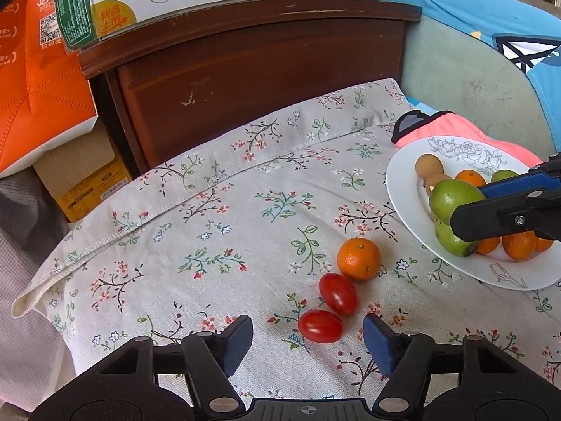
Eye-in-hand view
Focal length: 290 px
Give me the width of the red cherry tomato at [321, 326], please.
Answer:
2.7 centimeters
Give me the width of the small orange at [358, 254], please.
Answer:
3.0 centimeters
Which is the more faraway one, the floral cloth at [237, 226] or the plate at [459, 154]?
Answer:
The plate
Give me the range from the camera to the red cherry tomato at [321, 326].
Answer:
16.5 centimeters
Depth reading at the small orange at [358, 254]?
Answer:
18.8 centimeters
